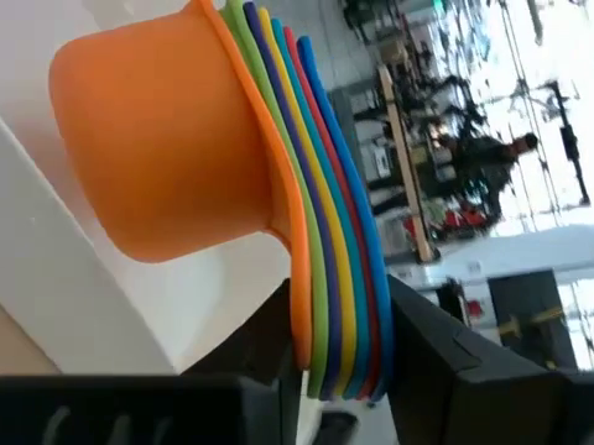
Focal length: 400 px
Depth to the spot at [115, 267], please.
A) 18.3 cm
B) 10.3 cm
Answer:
A) 18.3 cm
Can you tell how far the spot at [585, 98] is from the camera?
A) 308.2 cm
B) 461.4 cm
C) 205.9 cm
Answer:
A) 308.2 cm
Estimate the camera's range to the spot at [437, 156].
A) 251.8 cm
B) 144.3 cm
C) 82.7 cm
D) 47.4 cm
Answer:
A) 251.8 cm
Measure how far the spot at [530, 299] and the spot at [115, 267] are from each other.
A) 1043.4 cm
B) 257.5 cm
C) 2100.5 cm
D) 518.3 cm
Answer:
B) 257.5 cm
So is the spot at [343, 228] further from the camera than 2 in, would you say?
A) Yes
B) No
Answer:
A) Yes
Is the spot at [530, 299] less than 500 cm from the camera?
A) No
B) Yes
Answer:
B) Yes
